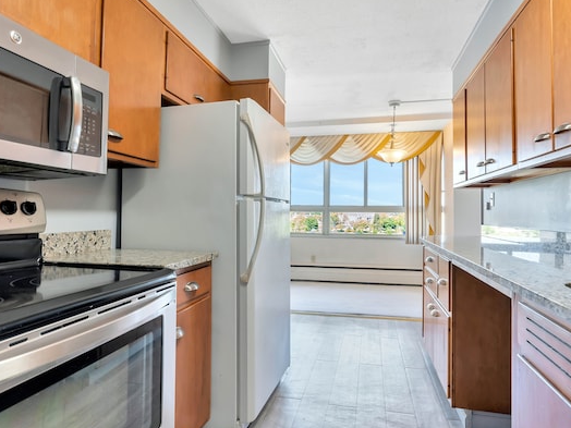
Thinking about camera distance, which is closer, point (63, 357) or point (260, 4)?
point (63, 357)

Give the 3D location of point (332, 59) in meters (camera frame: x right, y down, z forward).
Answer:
(0.41, -1.32, 2.93)

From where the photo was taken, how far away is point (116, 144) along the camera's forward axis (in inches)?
61.3

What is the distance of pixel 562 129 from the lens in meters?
1.24

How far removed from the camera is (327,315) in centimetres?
375

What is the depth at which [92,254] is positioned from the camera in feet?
5.52

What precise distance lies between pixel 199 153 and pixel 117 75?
484mm

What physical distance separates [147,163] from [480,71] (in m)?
2.14

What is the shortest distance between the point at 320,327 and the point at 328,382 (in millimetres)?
1100

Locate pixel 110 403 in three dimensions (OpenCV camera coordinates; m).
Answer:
(-0.53, 0.58, 1.06)

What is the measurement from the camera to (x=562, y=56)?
1267 millimetres

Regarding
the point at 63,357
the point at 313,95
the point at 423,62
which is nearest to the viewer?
the point at 63,357

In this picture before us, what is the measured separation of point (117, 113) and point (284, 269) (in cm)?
129

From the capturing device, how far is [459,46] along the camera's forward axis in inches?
104

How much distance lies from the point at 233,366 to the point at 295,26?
2213 millimetres

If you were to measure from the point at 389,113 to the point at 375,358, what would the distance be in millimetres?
3135

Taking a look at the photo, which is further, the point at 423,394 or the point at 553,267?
the point at 423,394

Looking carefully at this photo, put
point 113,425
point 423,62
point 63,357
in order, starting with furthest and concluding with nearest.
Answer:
point 423,62 > point 113,425 > point 63,357

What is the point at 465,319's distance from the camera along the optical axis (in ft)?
5.77

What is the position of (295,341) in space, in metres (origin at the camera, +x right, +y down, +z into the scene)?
(0.10, 1.12, 2.98)

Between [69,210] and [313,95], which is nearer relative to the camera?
[69,210]

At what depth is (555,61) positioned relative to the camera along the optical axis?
1.32m

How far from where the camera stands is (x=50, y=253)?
1583 mm
